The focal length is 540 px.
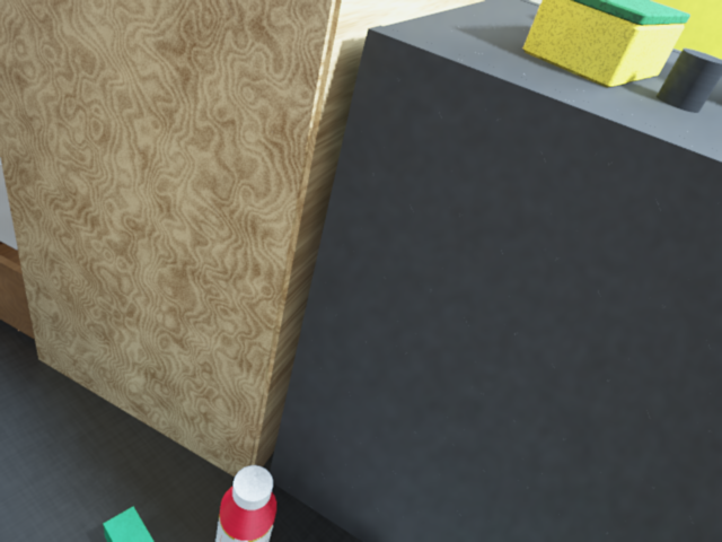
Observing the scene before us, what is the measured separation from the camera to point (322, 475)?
507 mm

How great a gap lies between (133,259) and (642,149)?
1.239 feet

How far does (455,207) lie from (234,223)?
15.8 centimetres

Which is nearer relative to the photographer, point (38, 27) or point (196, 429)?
point (38, 27)

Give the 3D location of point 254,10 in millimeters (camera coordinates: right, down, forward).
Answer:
(-59, -143, 298)

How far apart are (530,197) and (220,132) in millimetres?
197

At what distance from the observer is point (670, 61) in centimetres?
43.3

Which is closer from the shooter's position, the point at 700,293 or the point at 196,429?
the point at 700,293

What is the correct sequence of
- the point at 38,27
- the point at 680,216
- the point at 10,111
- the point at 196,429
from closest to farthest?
1. the point at 680,216
2. the point at 38,27
3. the point at 10,111
4. the point at 196,429

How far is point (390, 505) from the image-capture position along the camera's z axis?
47.9cm

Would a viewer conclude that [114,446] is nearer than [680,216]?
No

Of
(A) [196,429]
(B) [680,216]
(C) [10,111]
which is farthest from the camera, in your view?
(A) [196,429]

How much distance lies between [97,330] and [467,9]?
0.438 m

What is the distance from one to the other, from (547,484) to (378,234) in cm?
21.5

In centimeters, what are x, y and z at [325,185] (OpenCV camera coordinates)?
(-2.5, -5.9, 37.4)

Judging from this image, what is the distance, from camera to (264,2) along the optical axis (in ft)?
0.961

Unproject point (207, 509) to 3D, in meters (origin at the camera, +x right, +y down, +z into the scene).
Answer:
(-0.148, 0.229, 0.517)

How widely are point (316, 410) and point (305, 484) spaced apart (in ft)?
0.359

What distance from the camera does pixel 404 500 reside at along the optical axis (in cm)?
46.7

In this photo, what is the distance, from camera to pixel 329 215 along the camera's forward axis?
1.187 feet

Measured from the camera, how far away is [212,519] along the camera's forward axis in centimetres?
51.1

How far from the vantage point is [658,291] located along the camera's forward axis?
0.935ft

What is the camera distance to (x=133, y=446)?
1.807 ft
